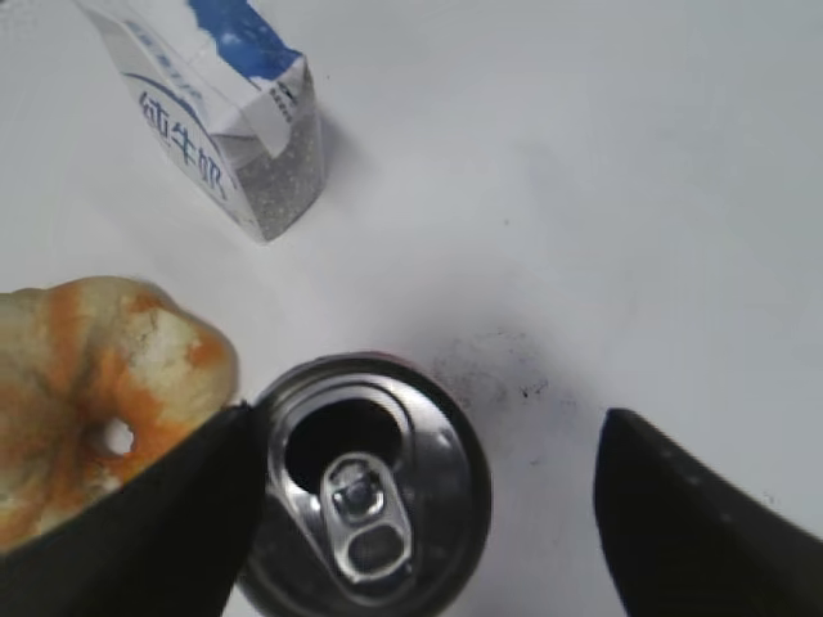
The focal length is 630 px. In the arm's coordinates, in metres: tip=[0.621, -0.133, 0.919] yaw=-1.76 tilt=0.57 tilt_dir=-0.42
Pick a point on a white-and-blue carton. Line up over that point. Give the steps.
White-and-blue carton: pixel (220, 116)
Where the gripper would land: (421, 459)
Gap right in the image ≈ -0.054 m
Gap up in the image ≈ 0.095 m
Image right, in the arm's axes = (cos(yaw), sin(yaw)) = (cos(-1.76), sin(-1.76)) = (-0.188, -0.982)
Image up, in the arm's axes = (-sin(yaw), cos(yaw)) = (0.982, -0.188)
Move = gap right · image right + gap up · image up = -0.054 · (-0.188, -0.982) + 0.095 · (0.982, -0.188) = (0.103, 0.035) m
Goal = tip + move = (0.621, -0.133) + (0.103, 0.035) = (0.724, -0.098) m
Length of the move = √(0.103² + 0.035²) = 0.109 m
Already lined up (within 0.02 m)? 0.109 ≥ 0.02, so no
